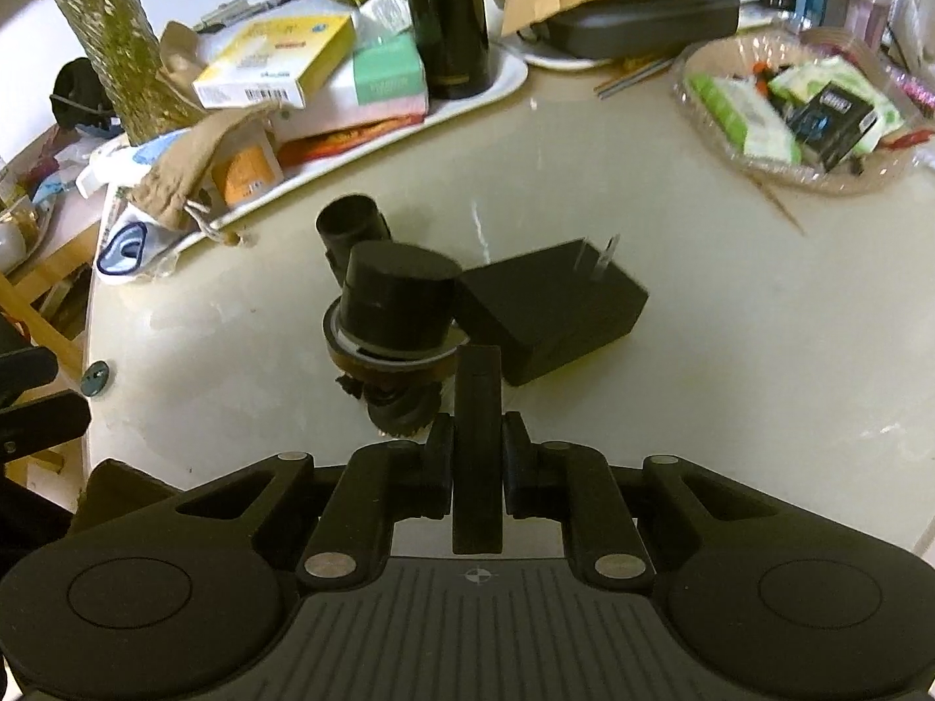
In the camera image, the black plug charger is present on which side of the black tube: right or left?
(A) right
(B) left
A
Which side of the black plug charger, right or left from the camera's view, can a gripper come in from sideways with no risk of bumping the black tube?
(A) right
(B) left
A
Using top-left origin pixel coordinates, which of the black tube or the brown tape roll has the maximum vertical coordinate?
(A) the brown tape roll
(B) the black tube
A
